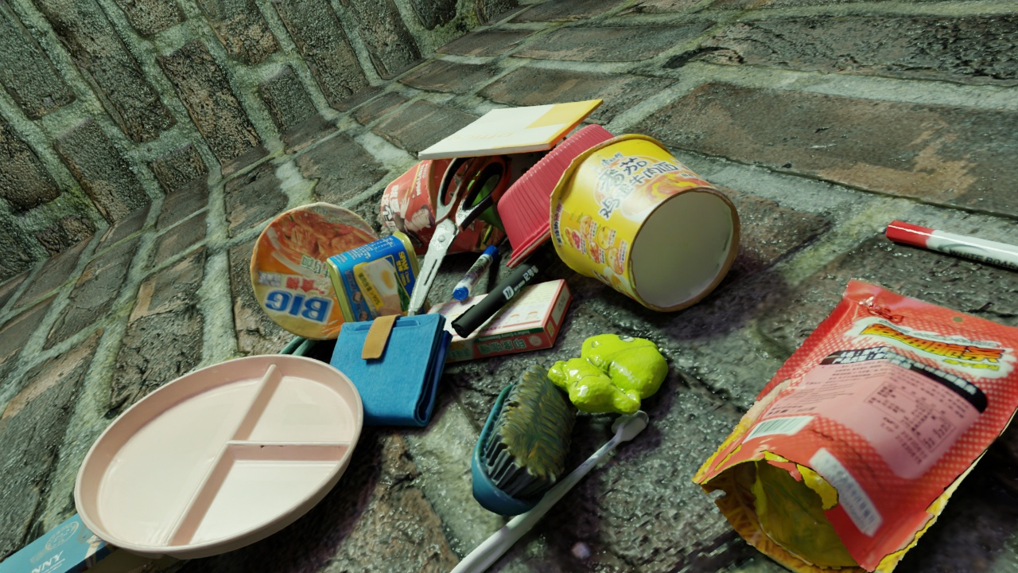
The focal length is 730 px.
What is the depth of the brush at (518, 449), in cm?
50.3
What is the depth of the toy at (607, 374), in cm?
53.5
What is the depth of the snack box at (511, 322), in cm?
70.5
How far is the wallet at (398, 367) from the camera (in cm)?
67.8
